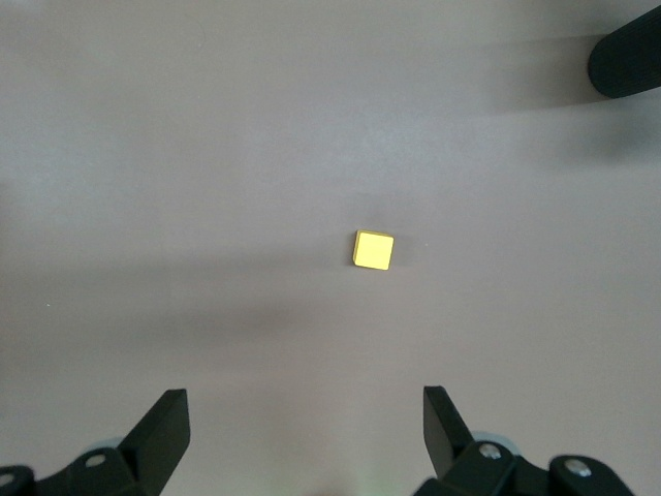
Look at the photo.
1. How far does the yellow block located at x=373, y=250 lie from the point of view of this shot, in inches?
23.3 in
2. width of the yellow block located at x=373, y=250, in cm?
5.4 cm
